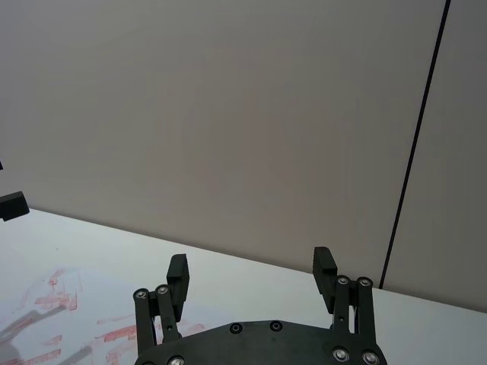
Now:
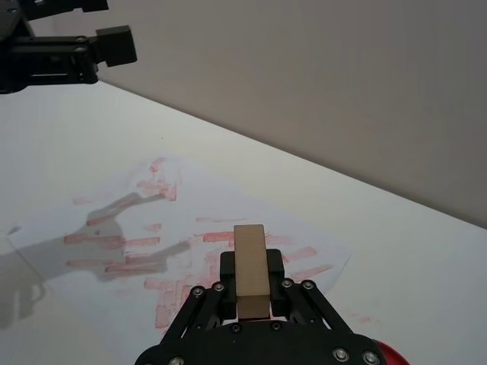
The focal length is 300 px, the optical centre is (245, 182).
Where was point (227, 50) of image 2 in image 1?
[117, 166]
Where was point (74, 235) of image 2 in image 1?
out of view
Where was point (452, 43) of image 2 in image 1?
[273, 154]
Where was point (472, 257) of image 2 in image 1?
[319, 301]
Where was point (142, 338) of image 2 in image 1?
out of view
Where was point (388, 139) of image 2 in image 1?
[252, 221]
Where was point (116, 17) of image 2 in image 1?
[7, 143]
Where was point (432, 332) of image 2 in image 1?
out of view
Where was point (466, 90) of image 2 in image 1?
[291, 183]
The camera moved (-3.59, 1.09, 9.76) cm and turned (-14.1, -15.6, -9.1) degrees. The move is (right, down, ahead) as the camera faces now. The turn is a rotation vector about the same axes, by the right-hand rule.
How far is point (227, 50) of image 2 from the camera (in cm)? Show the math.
In image 1: (117, 166)
Lens distortion: small
Corrected for the turn = (117, 166) rotated by (14.1, 15.6, 9.1) degrees = (211, 80)
Parallax in y = 80 − 50 = 30 px
Pixels from centre = 80 − 182 = -102 px
Depth = (focal length × move down − pixels from centre × move ahead) ÷ parallax = (300 × 1.09 − (-102) × 9.76) ÷ 30 = (327 − (-995.52)) ÷ 30 = 1322.52 ÷ 30 = 44.1 cm
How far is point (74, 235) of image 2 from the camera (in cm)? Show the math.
In image 1: out of view, so can't triangulate
Depth by eye ≈ 29.3 cm
